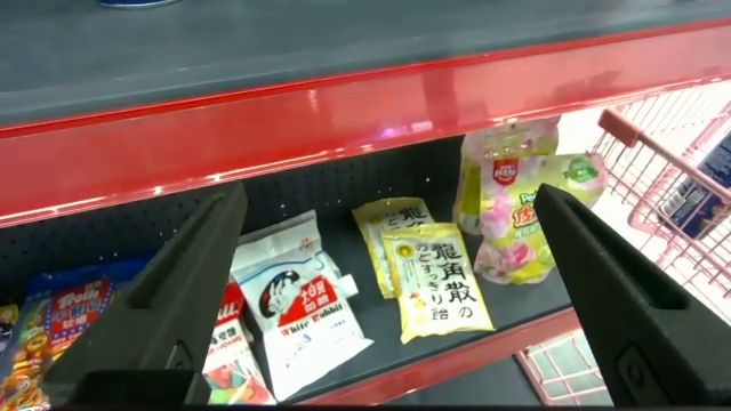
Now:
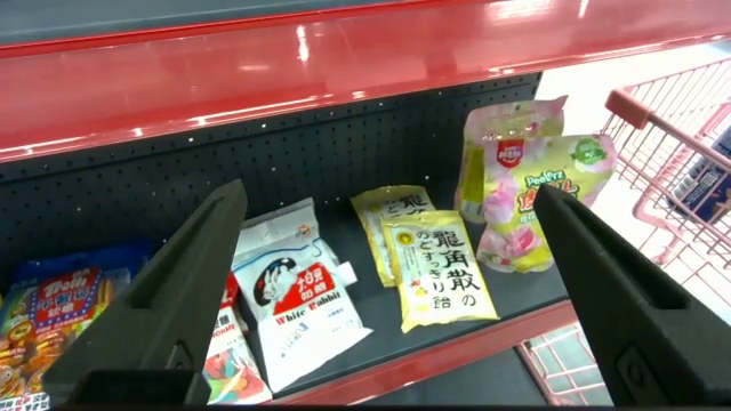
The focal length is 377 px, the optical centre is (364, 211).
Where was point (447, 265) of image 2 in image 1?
[445, 277]
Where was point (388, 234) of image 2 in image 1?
[389, 247]
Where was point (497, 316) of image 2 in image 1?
[493, 328]
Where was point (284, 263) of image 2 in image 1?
[289, 276]
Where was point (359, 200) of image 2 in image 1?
[360, 212]
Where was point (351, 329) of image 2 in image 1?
[352, 340]
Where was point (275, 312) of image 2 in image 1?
[280, 324]
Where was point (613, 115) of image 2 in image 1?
[605, 134]
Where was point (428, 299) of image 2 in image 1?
[427, 311]
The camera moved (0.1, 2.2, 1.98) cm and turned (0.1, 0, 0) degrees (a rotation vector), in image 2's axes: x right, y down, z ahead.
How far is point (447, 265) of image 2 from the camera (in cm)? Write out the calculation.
Match in image 1: (445, 277)
Lens distortion: small
Without the rotation = (445, 277) rotated by (-0.1, 0, 0) degrees = (445, 278)
Shift in y = 278 − 265 = 13 px
Pixels from centre = 278 − 211 = 67 px
Depth = (focal length × move down − pixels from centre × move ahead) ÷ shift = (377 × 2.2 − 67 × 1.98) ÷ 13 = (829.4 − 132.66) ÷ 13 = 696.74 ÷ 13 = 53.6 cm
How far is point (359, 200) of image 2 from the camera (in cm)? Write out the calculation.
Match in image 1: (360, 212)
Lens distortion: small
Without the rotation = (360, 212) rotated by (-0.1, 0, 0) degrees = (360, 213)
Shift in y = 213 − 200 = 13 px
Pixels from centre = 213 − 211 = 2 px
Depth = (focal length × move down − pixels from centre × move ahead) ÷ shift = (377 × 2.2 − 2 × 1.98) ÷ 13 = (829.4 − 3.96) ÷ 13 = 825.44 ÷ 13 = 63.5 cm
